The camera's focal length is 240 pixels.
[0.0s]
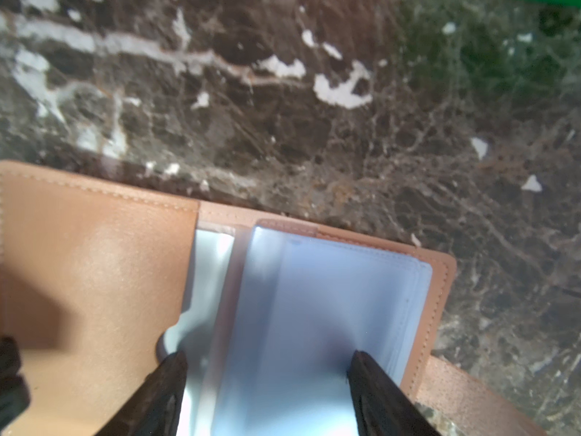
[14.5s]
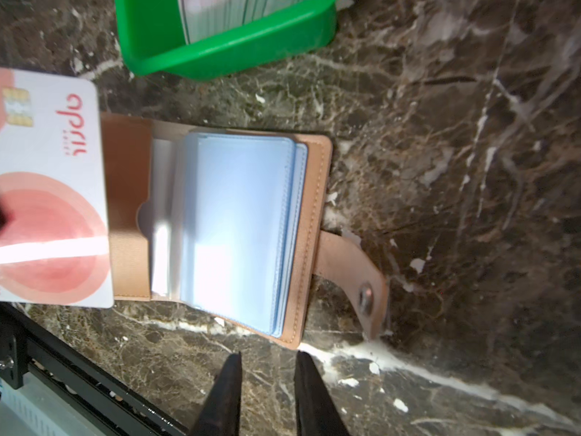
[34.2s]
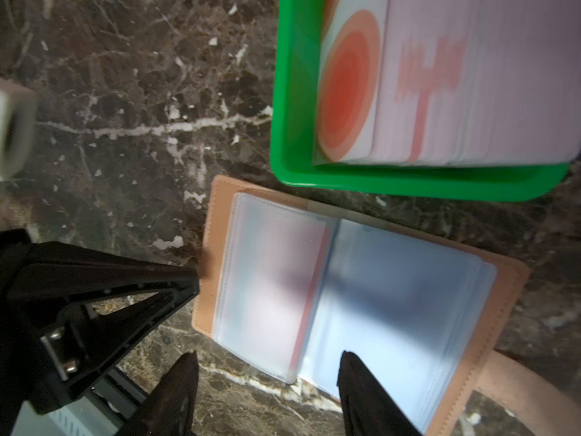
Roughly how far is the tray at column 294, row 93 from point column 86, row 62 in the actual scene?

205 millimeters.

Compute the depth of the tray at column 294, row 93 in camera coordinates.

113 millimeters.

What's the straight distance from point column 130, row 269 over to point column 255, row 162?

91 millimeters.

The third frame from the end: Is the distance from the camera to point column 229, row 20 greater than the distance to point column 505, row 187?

Nope.

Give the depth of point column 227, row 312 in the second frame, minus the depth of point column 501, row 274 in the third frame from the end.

26 millimeters.

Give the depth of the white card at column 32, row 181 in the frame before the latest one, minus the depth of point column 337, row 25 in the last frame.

-34 millimeters.

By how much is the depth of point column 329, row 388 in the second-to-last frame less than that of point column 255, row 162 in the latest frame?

22 millimeters.

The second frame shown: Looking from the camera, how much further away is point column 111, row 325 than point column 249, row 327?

44 millimeters.

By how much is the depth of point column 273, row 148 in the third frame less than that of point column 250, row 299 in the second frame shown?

24 millimeters.

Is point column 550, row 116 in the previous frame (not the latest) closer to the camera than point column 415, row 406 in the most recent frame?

Yep.

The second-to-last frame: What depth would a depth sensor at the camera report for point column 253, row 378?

148 millimeters.

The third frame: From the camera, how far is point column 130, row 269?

118 millimeters.

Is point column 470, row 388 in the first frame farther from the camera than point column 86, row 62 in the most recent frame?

Nope.

